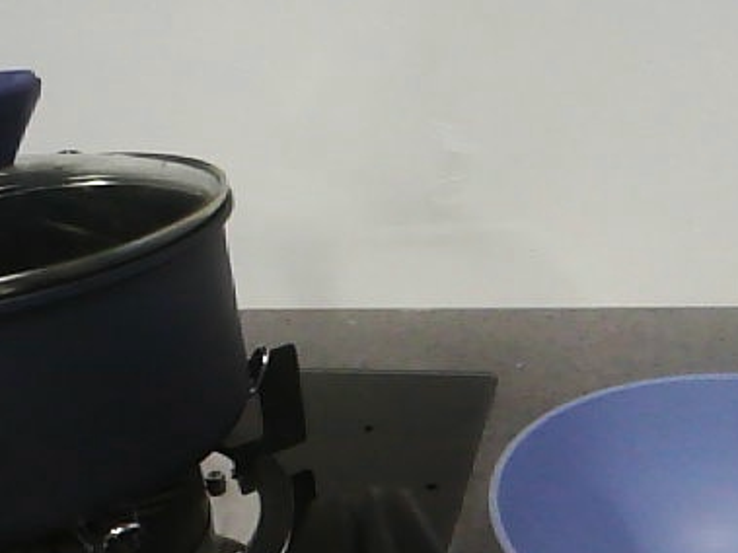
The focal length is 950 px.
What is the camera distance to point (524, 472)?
1.005 ft

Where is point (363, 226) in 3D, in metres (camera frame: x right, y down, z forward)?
(-0.004, -0.032, 0.621)

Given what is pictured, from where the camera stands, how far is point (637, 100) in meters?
0.556

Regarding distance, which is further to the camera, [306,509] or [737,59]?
[737,59]

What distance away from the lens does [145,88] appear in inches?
24.33

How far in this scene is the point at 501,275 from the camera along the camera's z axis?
612mm

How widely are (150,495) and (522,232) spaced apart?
34.1 centimetres

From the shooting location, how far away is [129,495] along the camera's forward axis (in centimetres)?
31.3

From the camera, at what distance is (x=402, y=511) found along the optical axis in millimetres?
106

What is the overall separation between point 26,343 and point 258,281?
1.229ft

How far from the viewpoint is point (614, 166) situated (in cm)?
57.2

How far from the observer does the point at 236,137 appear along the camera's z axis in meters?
0.617

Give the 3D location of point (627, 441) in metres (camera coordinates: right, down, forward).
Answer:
(0.092, 0.058, 0.338)

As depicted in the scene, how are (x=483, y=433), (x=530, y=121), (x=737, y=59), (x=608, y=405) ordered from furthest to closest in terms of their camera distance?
(x=530, y=121)
(x=737, y=59)
(x=483, y=433)
(x=608, y=405)

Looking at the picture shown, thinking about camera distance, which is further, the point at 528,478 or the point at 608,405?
the point at 608,405

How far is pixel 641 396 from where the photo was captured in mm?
338

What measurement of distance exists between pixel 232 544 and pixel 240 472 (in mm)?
51

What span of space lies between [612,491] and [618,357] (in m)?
0.197

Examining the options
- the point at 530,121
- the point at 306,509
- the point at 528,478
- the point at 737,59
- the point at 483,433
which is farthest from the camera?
the point at 530,121

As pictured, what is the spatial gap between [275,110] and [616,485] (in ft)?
1.166

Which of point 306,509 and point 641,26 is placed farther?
point 641,26

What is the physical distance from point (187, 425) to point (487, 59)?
0.329 m

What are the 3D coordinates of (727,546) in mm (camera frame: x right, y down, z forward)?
(127, 96, 338)
